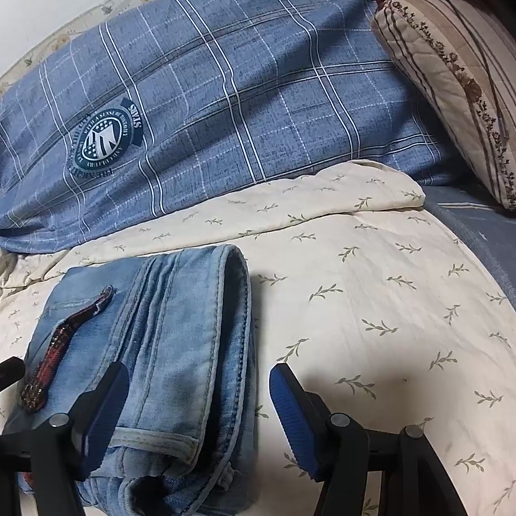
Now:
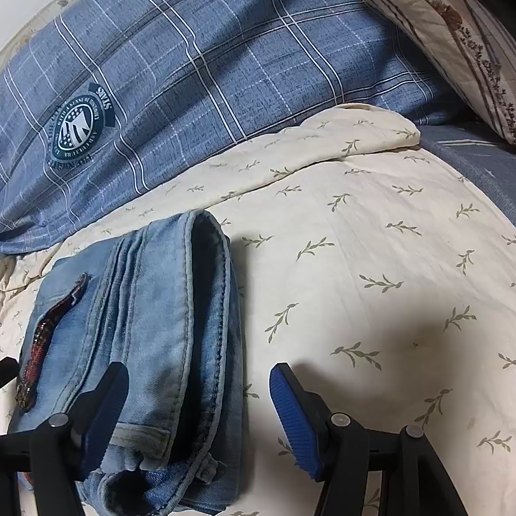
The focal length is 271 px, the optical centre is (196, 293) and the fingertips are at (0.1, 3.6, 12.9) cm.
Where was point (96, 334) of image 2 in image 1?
[120, 346]
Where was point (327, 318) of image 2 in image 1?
[332, 353]
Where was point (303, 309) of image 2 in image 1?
[312, 344]
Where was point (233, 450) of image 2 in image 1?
[246, 461]
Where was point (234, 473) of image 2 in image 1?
[245, 482]
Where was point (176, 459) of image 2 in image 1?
[197, 467]
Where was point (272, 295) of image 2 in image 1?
[284, 329]
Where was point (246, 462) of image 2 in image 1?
[255, 475]
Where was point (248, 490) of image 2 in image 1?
[255, 500]
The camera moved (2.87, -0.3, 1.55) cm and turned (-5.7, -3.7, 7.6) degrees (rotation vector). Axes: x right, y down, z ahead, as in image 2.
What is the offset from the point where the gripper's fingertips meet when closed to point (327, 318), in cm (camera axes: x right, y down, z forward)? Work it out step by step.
In image 1: (332, 353)
Lens distortion: too large to triangulate
Estimated depth ≈ 13.5 cm
Right of the camera ≈ 7.1 cm
Down from the camera ≈ 1.4 cm
From the fingertips = (right, down, depth) - fingertips = (7.1, 1.4, 13.5) - (0.1, 3.6, 12.9) = (7.0, -2.2, 0.6) cm
Would closing now pinch that exact spot? no
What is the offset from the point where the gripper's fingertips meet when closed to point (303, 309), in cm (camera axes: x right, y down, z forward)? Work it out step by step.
In image 1: (312, 344)
Lens distortion: too large to triangulate
Estimated depth ≈ 14.7 cm
Right of the camera ≈ 6.2 cm
Down from the camera ≈ 0.9 cm
From the fingertips = (right, down, depth) - fingertips = (6.2, 0.9, 14.7) - (0.1, 3.6, 12.9) = (6.1, -2.7, 1.8) cm
Would closing now pinch that exact spot? no
